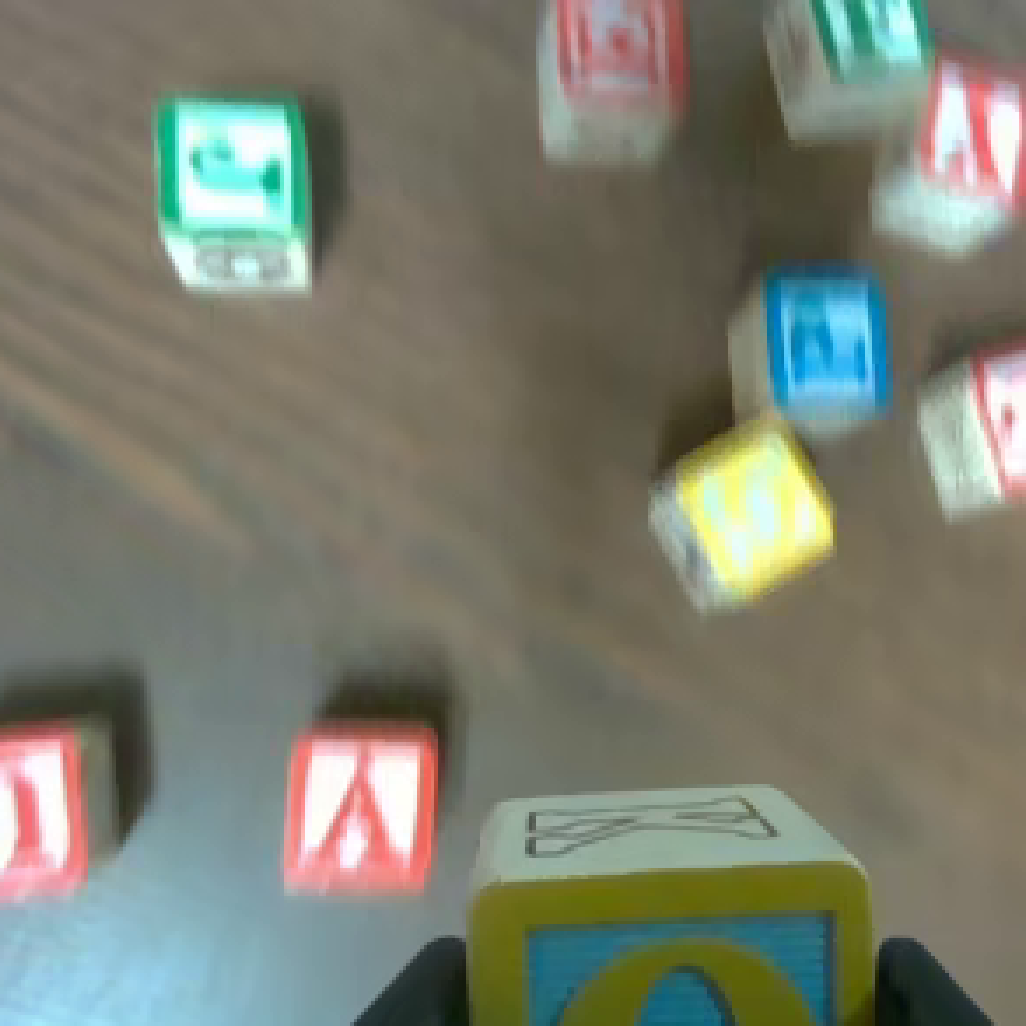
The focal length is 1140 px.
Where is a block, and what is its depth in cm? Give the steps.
Pixel: (667, 905)
Edge pixels: (470, 1010), (873, 1010)
Apparent size = 873 - 470 = 403 px
Actual size ≈ 2.9 cm
Distance from the camera = focal length * actual size / apparent size = 1140 * 2.9 / 403 = 8.2 cm
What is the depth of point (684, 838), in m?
0.091
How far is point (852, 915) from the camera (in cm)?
8.2
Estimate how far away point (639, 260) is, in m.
0.292
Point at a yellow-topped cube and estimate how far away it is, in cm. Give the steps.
Pixel: (737, 513)
Edge pixels: (668, 556), (815, 474)
Apparent size = sqrt((815 - 668)^2 + (556 - 474)^2) = 168 px
Actual size ≈ 4.0 cm
Distance from the camera = focal length * actual size / apparent size = 1140 * 4.0 / 168 = 27.1 cm
